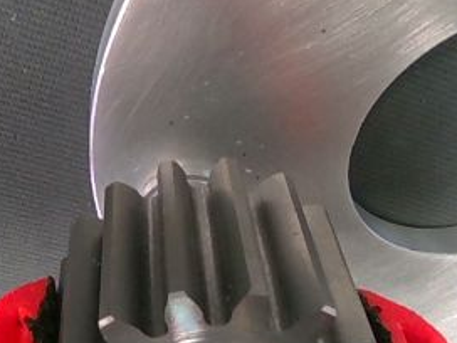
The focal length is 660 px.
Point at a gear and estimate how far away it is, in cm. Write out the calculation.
Position in the image: (219, 340)
Edge pixels: (61, 337), (366, 317)
Apparent size = sqrt((366 - 61)^2 + (337 - 317)^2) = 306 px
True size ≈ 3.7 cm
Depth = focal length * true size / apparent size = 660 * 3.7 / 306 = 8.0 cm
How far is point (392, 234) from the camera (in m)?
0.124
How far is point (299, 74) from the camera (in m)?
0.100
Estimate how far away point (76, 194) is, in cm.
11.9
